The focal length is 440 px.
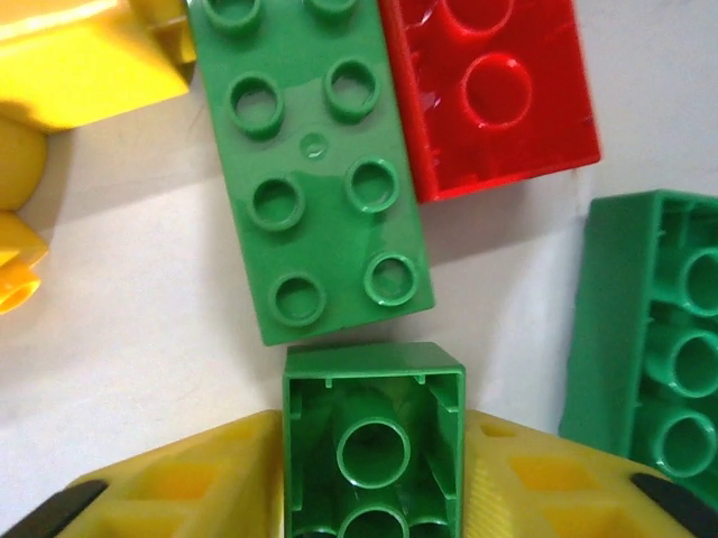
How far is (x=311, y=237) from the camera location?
0.073 m

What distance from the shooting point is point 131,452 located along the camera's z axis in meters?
0.092

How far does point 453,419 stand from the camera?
0.250 ft

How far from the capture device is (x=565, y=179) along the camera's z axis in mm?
101

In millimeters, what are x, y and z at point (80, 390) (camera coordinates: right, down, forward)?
(-58, 25, 90)

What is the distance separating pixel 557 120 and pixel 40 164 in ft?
0.314

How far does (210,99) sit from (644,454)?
0.104 metres

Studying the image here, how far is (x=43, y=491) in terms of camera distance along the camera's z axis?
0.296 ft

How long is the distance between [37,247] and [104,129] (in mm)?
26

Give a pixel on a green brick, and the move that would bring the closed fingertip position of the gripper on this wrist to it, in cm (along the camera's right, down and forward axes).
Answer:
[370,387], offset (0.1, -1.2, -0.9)

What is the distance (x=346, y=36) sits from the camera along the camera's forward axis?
0.072 metres

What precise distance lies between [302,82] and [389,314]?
0.041 meters

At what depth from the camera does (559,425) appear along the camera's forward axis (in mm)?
105

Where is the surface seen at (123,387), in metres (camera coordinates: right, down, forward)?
(-0.049, 0.025, 0.091)

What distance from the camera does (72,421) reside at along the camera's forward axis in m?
0.090

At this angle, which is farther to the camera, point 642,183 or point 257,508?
point 642,183

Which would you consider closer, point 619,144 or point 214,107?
point 214,107
